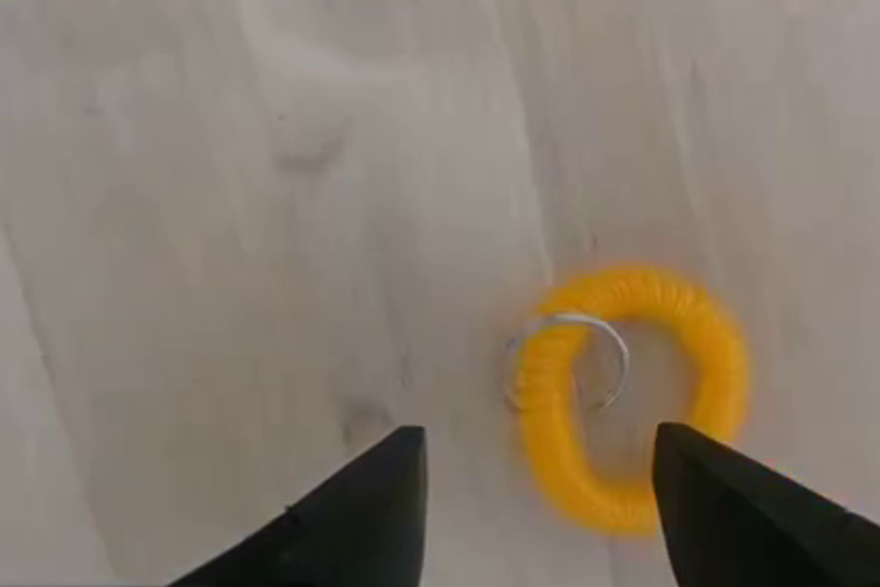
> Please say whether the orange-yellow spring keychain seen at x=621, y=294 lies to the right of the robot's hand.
yes
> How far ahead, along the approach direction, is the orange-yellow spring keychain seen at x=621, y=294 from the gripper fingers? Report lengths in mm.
33
